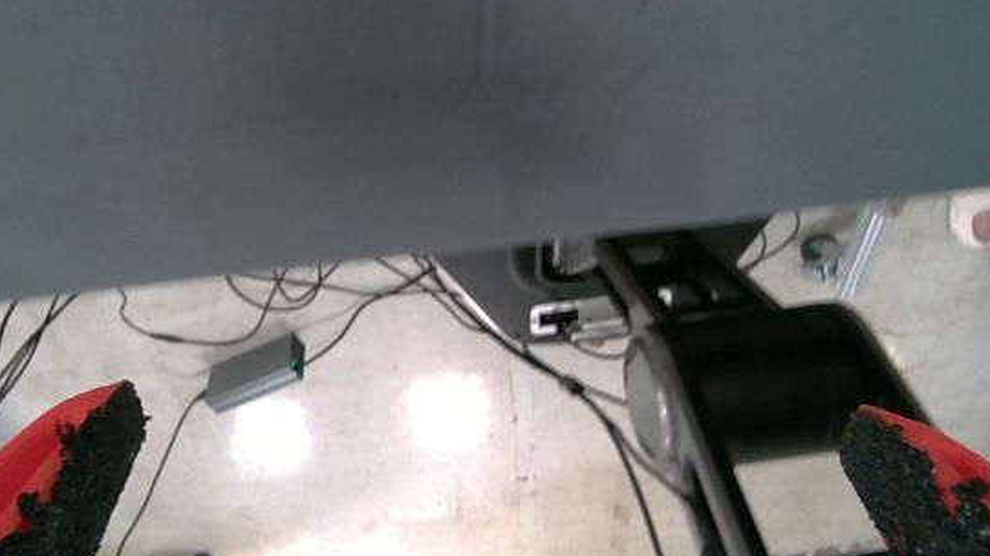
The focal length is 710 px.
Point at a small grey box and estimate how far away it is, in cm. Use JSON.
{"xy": [258, 375], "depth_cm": 136.2}
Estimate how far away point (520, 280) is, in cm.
97.4
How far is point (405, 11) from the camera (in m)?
0.201
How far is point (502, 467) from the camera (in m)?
1.679
